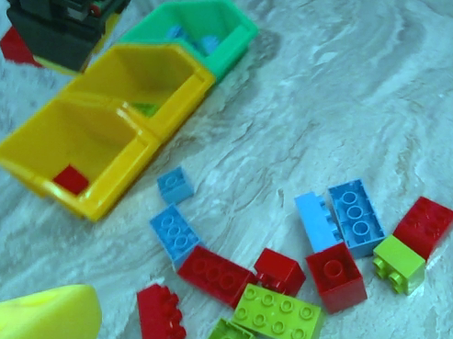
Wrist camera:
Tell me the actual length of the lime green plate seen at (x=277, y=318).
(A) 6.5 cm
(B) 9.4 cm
A
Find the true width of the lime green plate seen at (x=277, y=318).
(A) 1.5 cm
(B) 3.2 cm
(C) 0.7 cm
B
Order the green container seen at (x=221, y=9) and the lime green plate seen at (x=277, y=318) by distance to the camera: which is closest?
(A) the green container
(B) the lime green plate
B
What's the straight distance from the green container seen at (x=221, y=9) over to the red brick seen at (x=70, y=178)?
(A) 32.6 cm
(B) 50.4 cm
A
